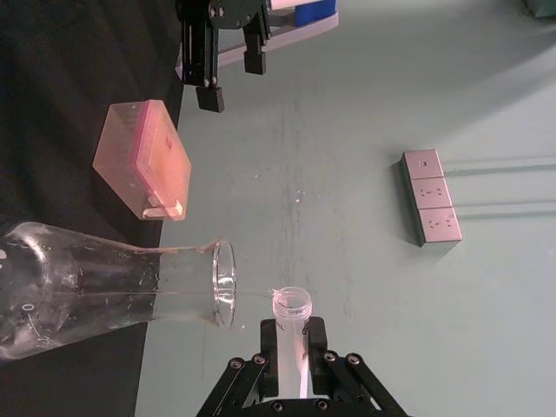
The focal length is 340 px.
Operator: Please compute the straight-line distance between point [349, 43] and point [63, 349]. Report lengths in cm.
Robot: about 114.7 centimeters
Operator: Quick one: depth of point [388, 256]? Report lengths in cm.
Robot: about 79.0 centimeters
Operator: How far is point [388, 256] located from point [30, 323]? Report lengths in cm.
Robot: about 74.6 centimeters
